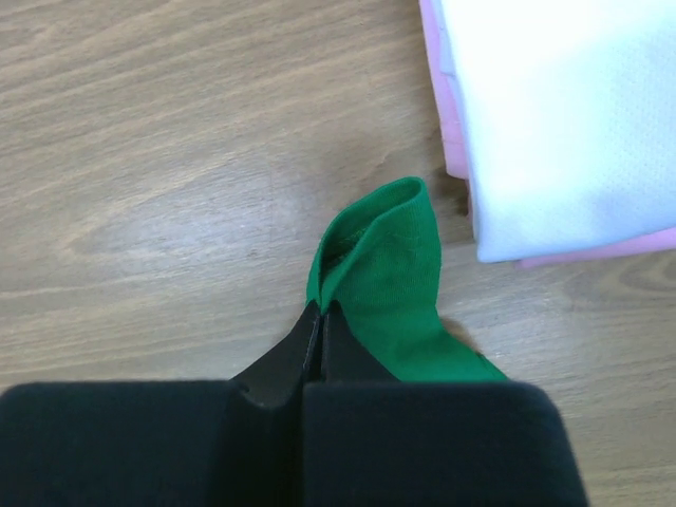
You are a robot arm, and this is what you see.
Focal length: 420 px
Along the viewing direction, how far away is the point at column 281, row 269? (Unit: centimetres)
18.7 centimetres

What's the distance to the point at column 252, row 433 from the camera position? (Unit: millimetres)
46 millimetres

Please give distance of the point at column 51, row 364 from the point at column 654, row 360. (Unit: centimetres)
28.4 centimetres

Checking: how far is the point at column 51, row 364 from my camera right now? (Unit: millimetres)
209 millimetres

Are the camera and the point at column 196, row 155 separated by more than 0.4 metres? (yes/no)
No

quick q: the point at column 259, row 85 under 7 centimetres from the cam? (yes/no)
No

